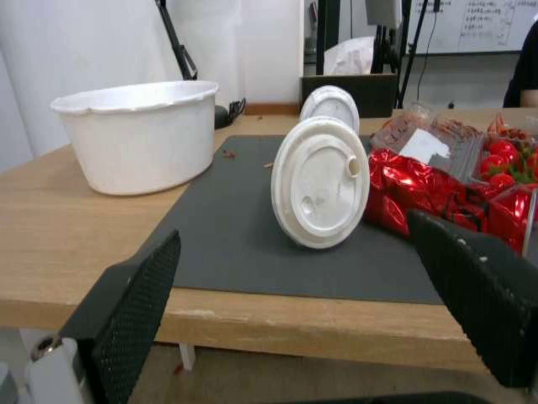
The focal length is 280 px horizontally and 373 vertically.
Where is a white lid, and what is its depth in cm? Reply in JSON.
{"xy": [320, 180], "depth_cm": 23.0}
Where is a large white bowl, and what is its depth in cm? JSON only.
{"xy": [143, 138], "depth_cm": 33.5}
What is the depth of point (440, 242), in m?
0.095
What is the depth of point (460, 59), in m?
2.508
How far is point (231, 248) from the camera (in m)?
0.267
